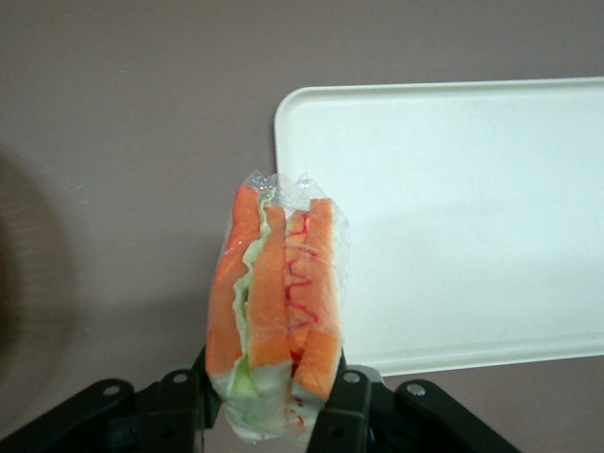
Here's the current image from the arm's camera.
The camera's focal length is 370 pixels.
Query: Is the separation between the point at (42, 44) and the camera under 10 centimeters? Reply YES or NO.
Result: NO
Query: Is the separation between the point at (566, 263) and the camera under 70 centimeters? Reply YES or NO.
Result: YES
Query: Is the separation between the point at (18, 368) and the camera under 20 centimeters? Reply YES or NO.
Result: NO
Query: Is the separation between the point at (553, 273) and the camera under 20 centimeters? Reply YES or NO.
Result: NO
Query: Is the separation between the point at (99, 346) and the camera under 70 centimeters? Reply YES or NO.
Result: YES
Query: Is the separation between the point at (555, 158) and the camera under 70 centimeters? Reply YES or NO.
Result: YES
